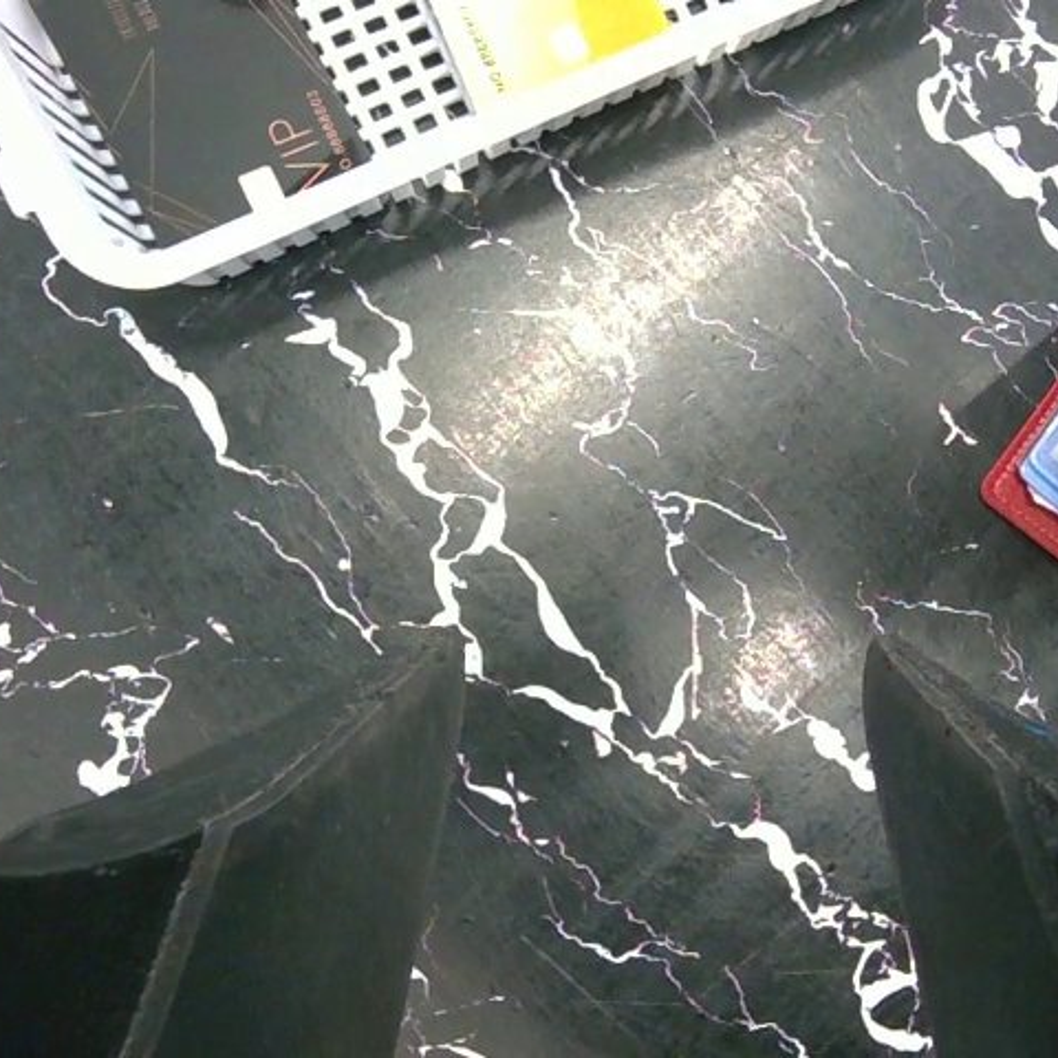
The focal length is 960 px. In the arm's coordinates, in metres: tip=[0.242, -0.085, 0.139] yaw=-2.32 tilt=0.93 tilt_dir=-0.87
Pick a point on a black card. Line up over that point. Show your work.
Black card: at (199, 76)
Going straight down, the gripper lands at: (595, 617)
Gap right in the picture: about -0.103 m
Gap up in the picture: about 0.138 m
Picture right, in the arm's axes = (cos(yaw), sin(yaw)) = (cos(-2.32), sin(-2.32)) = (-0.681, -0.732)
Picture up, in the arm's axes = (-sin(yaw), cos(yaw)) = (0.732, -0.681)
Move = gap right * picture right + gap up * picture up = -0.103 * (-0.681, -0.732) + 0.138 * (0.732, -0.681) = (0.171, -0.019) m
Goal = tip + move = (0.242, -0.085) + (0.171, -0.019) = (0.413, -0.104) m
Distance to move = sqrt(0.171^2 + (-0.019)^2) = 0.172 m
Lined up before moving (within 0.02 m)? 0.172 >= 0.02, so no
